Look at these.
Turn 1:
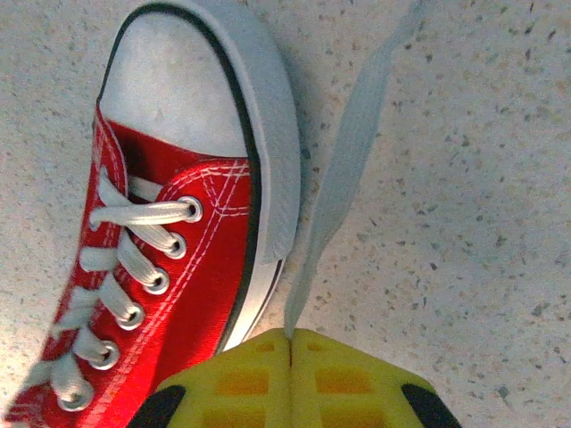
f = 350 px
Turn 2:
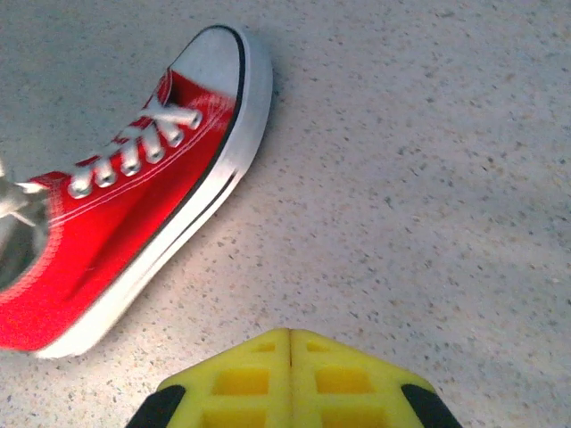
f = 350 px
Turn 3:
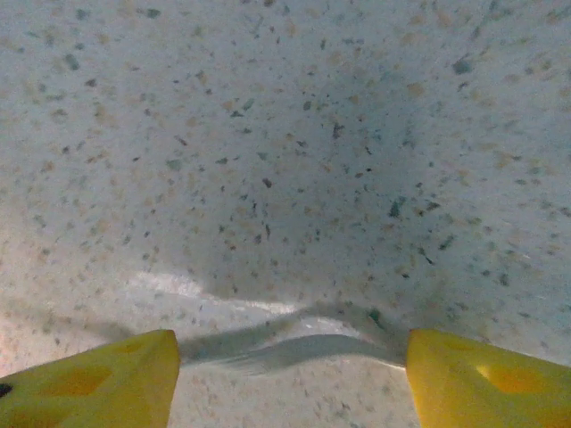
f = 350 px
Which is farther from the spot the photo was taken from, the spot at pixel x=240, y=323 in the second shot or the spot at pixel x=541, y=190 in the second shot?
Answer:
spot at pixel x=240, y=323 in the second shot
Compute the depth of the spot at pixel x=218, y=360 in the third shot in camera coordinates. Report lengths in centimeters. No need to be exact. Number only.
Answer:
12
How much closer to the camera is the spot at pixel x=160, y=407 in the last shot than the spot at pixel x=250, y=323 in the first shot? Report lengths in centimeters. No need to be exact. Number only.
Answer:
5
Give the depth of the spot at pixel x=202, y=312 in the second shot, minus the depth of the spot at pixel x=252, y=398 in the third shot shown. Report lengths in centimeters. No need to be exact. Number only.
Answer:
11
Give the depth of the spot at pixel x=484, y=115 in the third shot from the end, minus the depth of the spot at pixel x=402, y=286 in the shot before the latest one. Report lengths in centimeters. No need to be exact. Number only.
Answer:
-7
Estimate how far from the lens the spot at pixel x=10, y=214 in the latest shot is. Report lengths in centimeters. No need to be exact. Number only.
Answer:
11
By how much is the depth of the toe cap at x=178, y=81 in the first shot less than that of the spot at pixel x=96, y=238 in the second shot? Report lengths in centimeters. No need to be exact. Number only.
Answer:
9
